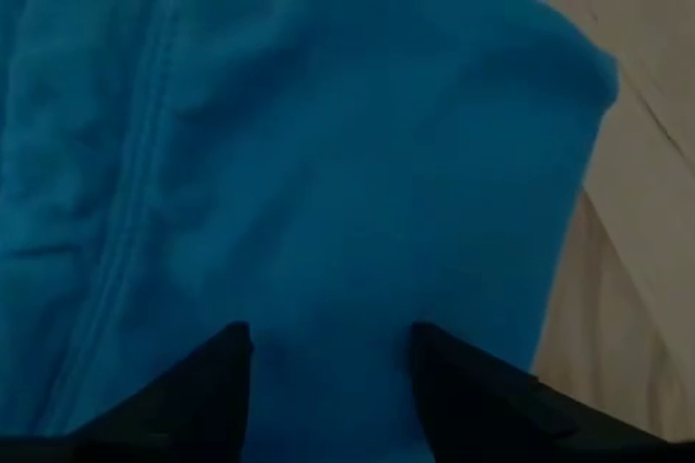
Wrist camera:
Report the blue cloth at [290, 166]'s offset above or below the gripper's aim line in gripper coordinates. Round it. Shift 0.04 meters up.
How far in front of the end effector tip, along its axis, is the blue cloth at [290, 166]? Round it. Approximately 0.03 meters.
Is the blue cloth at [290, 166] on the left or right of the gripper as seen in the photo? The answer is left.
